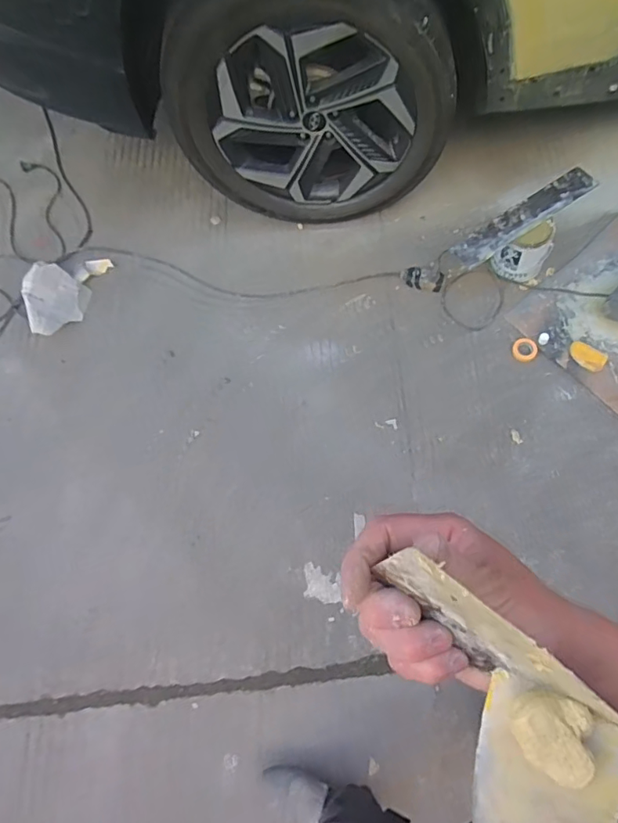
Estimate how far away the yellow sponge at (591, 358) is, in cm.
146.3
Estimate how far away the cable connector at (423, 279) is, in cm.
155.2
